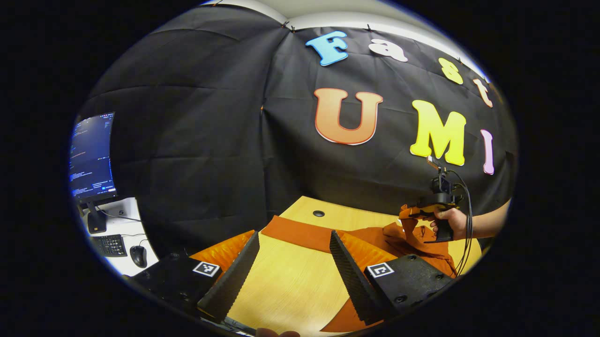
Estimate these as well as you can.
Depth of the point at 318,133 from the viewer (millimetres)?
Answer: 657
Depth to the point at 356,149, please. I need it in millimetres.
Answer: 608
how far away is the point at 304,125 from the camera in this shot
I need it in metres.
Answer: 0.671
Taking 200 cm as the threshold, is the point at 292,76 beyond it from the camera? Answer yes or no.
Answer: No.
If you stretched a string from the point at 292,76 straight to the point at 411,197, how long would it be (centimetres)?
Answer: 91.3
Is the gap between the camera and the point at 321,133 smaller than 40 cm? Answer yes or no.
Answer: No.
